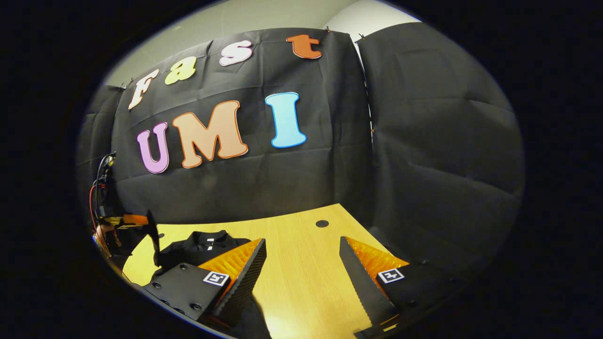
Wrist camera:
From where the camera stands, is the point at <343, 142> or the garment seen at <203, 245> closer? Answer in a sentence.
Answer:
In the comparison between the point at <343, 142> and the garment seen at <203, 245>, the closer to the camera is the garment seen at <203, 245>.
Quick one: the point at <225, 285> or the point at <286, 81>, which is farther out from the camera? Answer in a sentence.
Answer:
Looking at the point at <286, 81> and the point at <225, 285>, the one further back is the point at <286, 81>.
Guess how far the point at <231, 222> is from the lens. Answer in a sentence.
Answer:
The z-distance from the camera to the point at <231, 222> is 26.5 inches.
From the camera, how far is the point at <215, 254>? Answer in a sentence.
Answer:
The point at <215, 254> has a depth from the camera of 15.9 inches.
Checking: how far is the point at <357, 182> from my camera right now? Answer in a sentence.
Answer:
Along the camera's viewing axis, the point at <357, 182> is 31.5 inches out.
Work out how far the point at <251, 207> is from the camera's viewpoint. Tell me briefly.
Answer:
The point at <251, 207> is at a depth of 28.7 inches.
